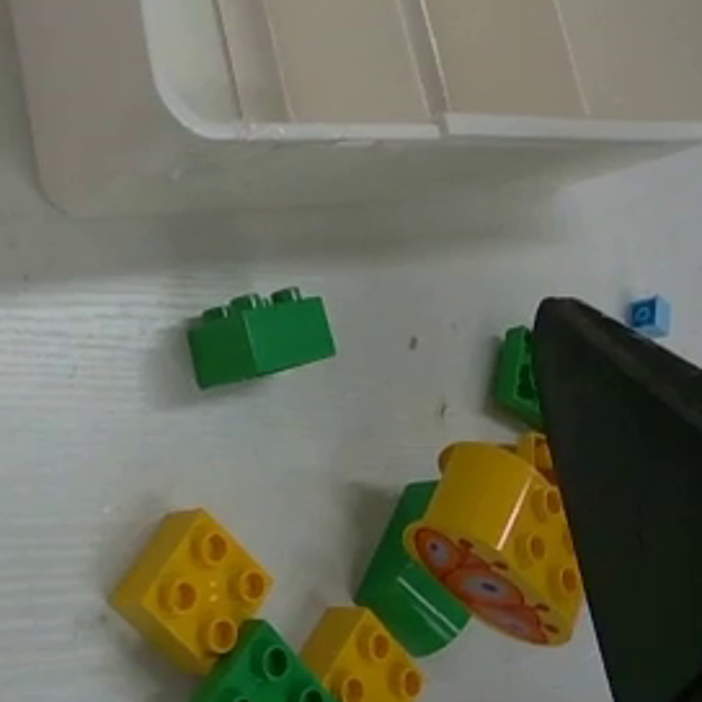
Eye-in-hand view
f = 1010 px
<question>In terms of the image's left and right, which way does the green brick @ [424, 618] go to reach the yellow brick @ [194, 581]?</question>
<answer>left</answer>
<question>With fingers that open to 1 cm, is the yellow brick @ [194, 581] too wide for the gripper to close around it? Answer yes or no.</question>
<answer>yes</answer>
